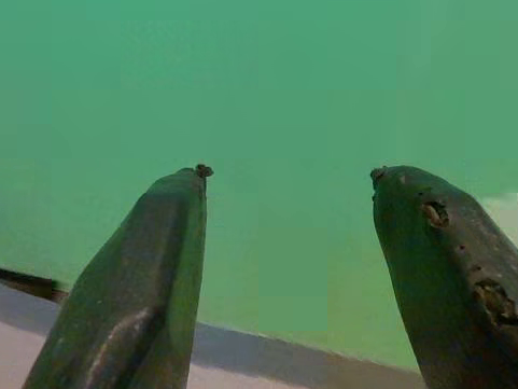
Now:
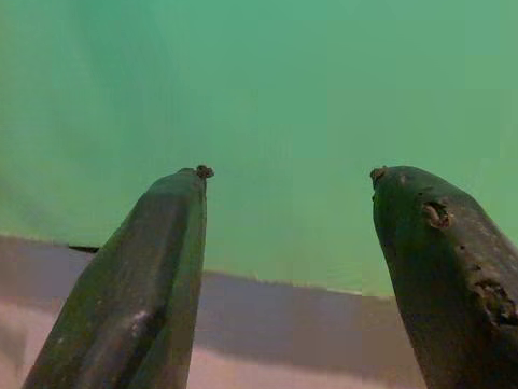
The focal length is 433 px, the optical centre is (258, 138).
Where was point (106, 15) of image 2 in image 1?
out of view
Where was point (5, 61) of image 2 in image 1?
out of view
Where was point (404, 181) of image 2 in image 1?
on the gripper
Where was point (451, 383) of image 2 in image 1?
on the gripper
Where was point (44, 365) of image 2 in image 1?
on the gripper
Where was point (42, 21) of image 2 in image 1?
out of view
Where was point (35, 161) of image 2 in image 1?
out of view
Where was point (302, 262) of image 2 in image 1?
hidden
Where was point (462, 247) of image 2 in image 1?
on the gripper
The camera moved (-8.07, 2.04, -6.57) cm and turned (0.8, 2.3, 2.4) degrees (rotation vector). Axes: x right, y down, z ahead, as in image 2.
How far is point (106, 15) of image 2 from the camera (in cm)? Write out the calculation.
Same point in image 1: out of view, so can't triangulate
Depth: about 20.6 cm
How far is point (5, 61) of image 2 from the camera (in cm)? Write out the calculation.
Same point in image 1: out of view, so can't triangulate
Depth: about 22.3 cm
